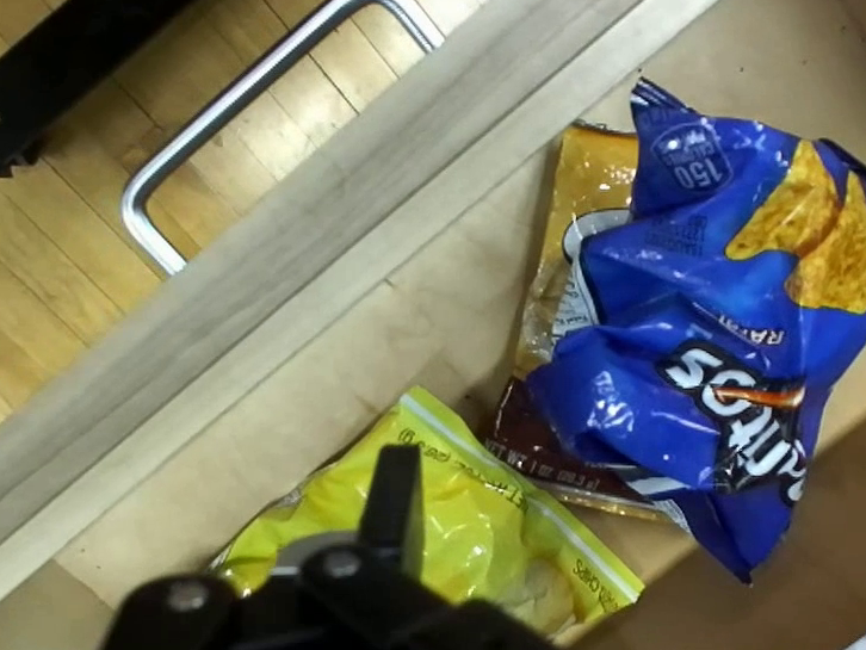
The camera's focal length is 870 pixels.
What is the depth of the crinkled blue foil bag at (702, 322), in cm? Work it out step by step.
Actual size ≈ 8.0 cm
Edges: (571, 264), (835, 381)
Apparent size = √((835 − 571)² + (381 − 264)²) = 289 px
Distance from the camera = focal length × actual size ÷ apparent size = 870 × 8.0 ÷ 289 = 24.1 cm
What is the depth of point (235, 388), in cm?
21.2
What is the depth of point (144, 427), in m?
0.206
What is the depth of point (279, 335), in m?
0.212
